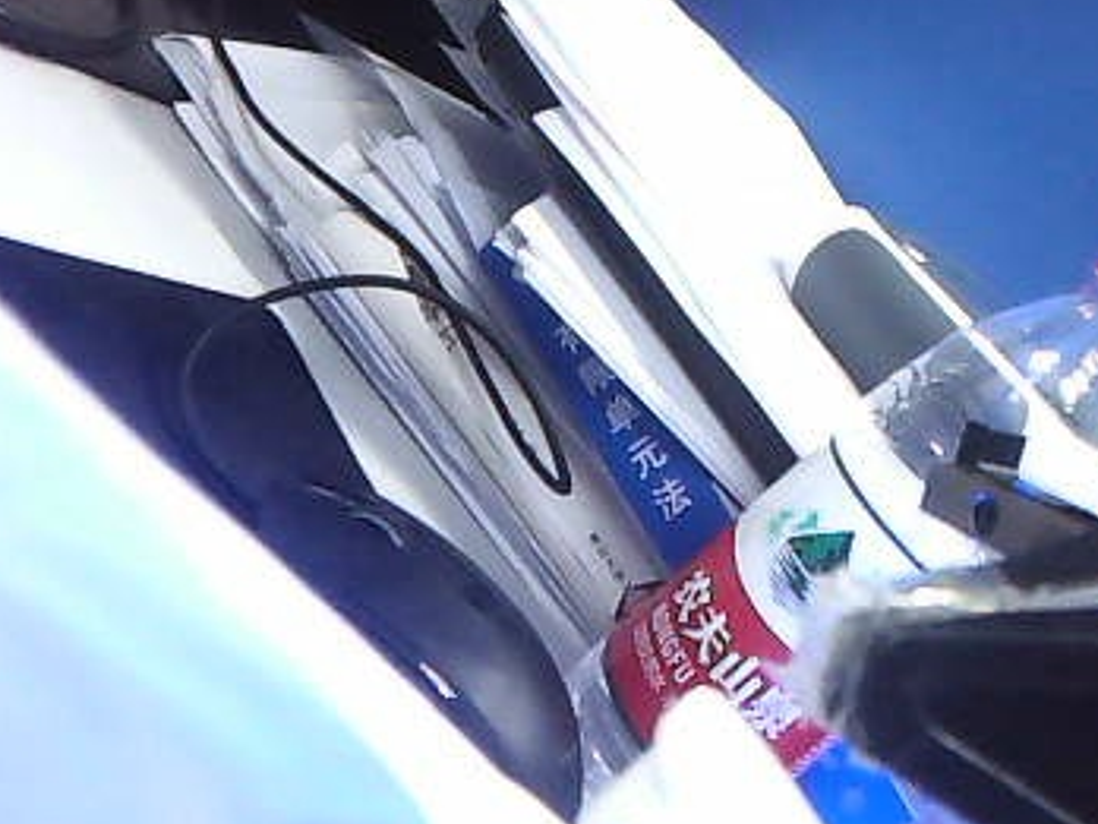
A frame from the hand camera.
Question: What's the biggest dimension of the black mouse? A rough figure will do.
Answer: Somewhere around 0.10 m.

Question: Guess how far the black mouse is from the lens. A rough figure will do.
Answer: Somewhere near 0.35 m.

